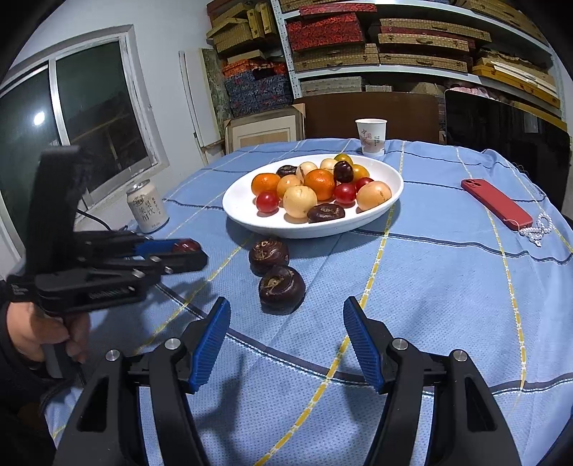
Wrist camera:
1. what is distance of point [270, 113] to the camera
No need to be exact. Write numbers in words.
one hundred thirty-one centimetres
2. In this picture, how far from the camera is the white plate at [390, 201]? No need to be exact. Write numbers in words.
twenty-two centimetres
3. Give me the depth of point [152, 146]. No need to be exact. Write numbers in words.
one hundred seventeen centimetres
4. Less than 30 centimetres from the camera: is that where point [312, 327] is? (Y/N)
Y
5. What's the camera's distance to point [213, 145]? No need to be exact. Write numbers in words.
one hundred fifty centimetres
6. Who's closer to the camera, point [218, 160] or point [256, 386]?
point [256, 386]
